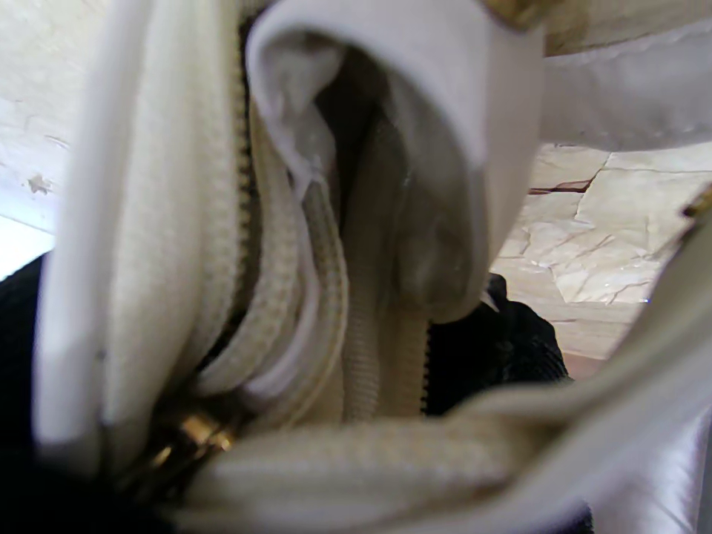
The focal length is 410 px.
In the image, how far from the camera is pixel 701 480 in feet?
1.251

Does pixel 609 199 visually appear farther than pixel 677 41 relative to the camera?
Yes

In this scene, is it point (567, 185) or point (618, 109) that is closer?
point (618, 109)

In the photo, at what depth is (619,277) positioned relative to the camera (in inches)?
7.73

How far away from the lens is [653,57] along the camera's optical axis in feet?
0.292

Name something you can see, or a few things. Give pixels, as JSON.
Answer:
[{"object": "cream zipper", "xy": [269, 297]}]

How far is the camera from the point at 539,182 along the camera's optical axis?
0.141 meters

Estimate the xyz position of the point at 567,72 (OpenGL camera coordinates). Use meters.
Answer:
(0.047, 0.044, -0.098)

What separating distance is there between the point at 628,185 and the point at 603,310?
0.147 m

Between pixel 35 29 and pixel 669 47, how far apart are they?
179mm

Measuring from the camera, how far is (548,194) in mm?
146

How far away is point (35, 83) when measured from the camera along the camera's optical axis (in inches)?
6.50

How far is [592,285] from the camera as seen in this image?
21.4 centimetres

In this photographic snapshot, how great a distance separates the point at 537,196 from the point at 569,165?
23mm

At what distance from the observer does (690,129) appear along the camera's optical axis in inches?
3.96

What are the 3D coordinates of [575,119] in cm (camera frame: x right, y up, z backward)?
(5.5, 3.7, -11.0)

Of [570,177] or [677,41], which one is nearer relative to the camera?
[677,41]

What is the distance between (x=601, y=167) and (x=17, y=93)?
9.60 inches
